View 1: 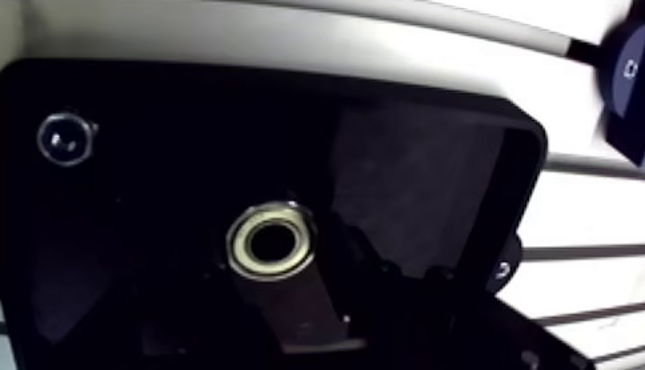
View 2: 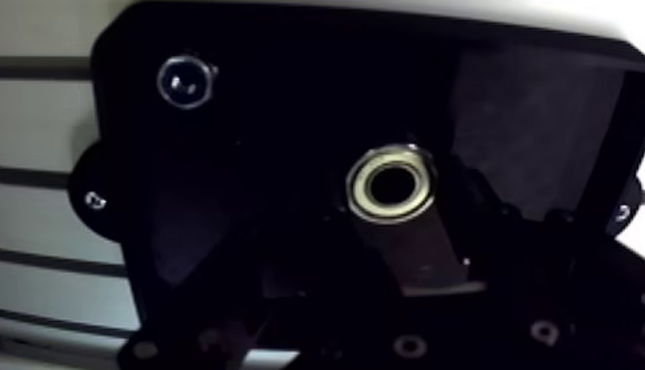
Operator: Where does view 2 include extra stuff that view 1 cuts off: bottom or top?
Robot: bottom
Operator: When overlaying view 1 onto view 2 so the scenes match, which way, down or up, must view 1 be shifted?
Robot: up
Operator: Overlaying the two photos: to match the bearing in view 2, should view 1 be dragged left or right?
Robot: right
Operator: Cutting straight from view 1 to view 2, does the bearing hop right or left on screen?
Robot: right
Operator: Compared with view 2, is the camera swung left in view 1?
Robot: no
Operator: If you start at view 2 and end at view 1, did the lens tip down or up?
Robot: up
